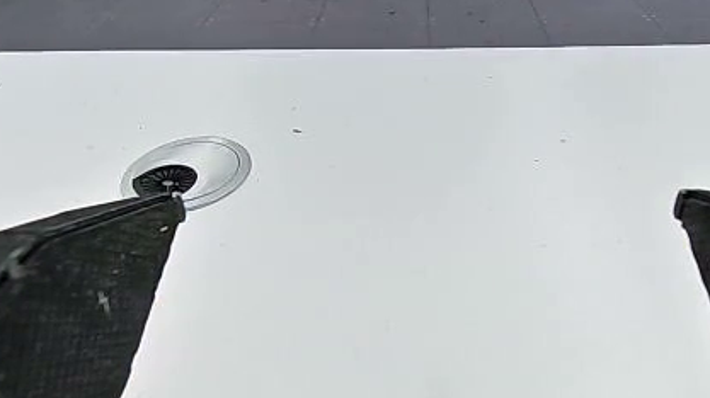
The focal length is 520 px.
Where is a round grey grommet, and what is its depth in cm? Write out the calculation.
Position in the image: (201, 169)
Opposite edges: (125, 173), (247, 173)
Span in the image = 247 - 125 = 122 px
Physical span ≈ 6.4 cm
Depth = focal length × physical span / span in the image = 520 × 6.4 / 122 = 27.3 cm
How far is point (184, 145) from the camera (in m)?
0.290
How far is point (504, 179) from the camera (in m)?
0.268
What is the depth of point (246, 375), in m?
0.181
